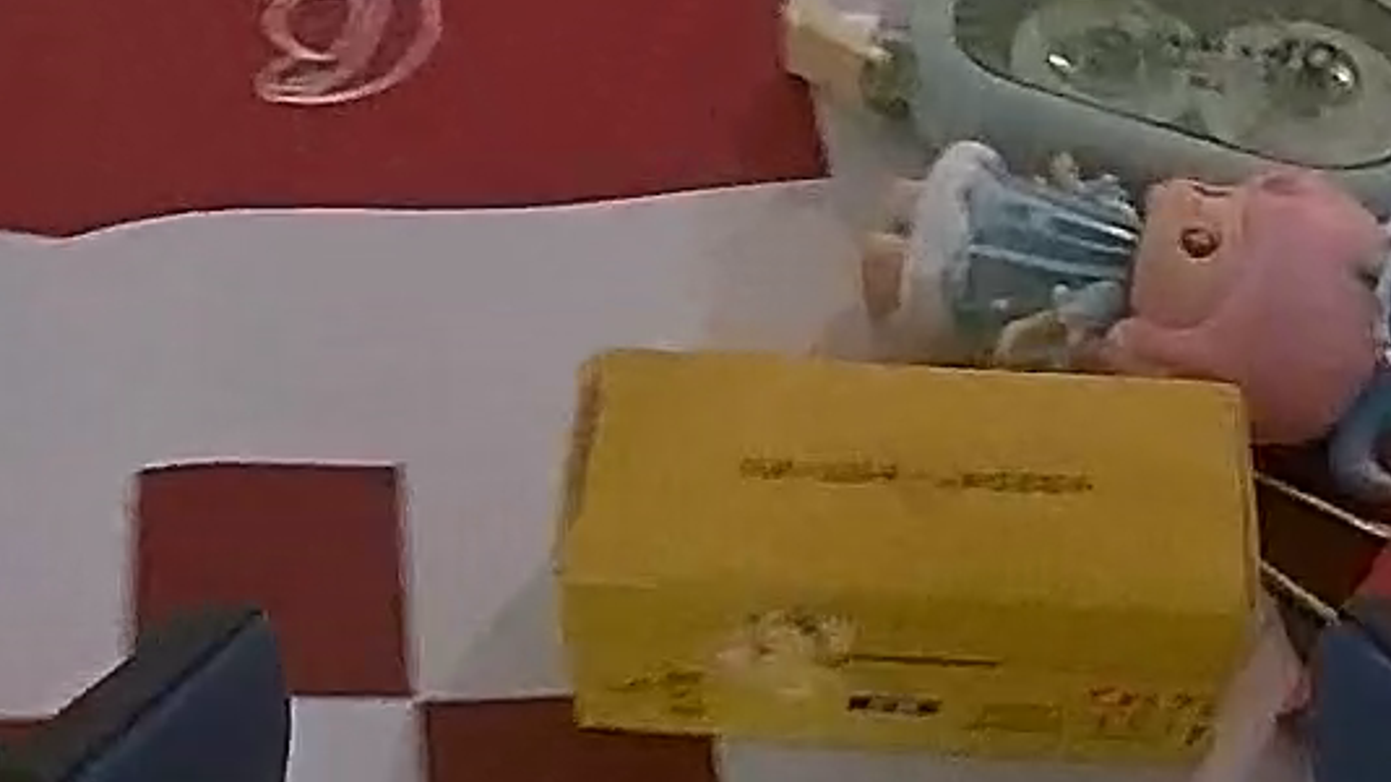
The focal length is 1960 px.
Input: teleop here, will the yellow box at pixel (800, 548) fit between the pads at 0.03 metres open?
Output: no
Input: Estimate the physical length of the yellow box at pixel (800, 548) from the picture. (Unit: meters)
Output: 0.069
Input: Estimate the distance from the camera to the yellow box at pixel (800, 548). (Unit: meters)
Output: 0.190
